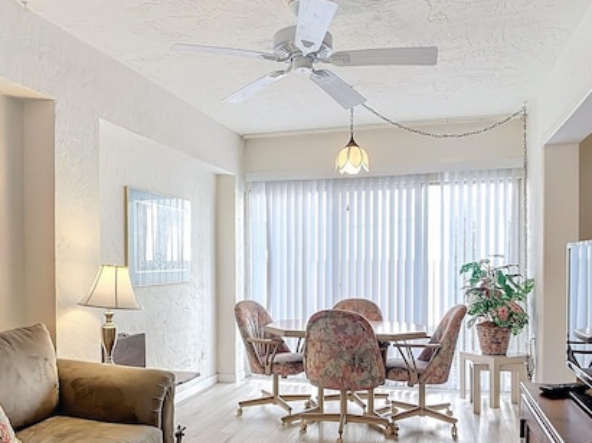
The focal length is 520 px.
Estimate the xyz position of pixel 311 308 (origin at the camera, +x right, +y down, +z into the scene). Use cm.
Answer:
(18, 99, 583)

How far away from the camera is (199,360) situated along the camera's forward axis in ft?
16.9

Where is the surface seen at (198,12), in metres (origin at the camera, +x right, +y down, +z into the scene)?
(-0.53, -1.12, 2.89)

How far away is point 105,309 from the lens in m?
3.29

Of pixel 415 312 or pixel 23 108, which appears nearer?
pixel 23 108

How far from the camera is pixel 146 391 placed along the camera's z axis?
2.56 m

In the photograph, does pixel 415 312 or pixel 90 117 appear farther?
pixel 415 312

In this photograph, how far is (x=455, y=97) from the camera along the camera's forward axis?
14.7 ft

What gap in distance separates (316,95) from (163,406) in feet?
9.16

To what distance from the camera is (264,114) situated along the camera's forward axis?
4.95 metres

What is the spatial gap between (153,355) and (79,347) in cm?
124

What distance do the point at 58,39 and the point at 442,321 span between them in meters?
3.30

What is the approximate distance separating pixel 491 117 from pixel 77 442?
4476 mm

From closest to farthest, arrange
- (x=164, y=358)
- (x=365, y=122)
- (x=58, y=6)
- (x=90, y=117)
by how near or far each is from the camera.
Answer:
(x=58, y=6) < (x=90, y=117) < (x=164, y=358) < (x=365, y=122)

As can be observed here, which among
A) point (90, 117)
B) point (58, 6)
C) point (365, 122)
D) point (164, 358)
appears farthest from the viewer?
point (365, 122)

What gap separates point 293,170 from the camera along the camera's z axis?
5.67m

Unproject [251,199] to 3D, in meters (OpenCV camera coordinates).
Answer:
(-0.51, -0.25, 6.00)

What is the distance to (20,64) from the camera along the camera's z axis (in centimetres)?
279

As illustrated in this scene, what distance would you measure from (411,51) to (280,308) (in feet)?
13.0

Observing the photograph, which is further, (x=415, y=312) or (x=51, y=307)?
(x=415, y=312)

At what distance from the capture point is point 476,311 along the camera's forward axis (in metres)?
4.45

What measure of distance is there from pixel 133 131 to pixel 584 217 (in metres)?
3.56

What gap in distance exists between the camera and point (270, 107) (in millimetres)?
4710
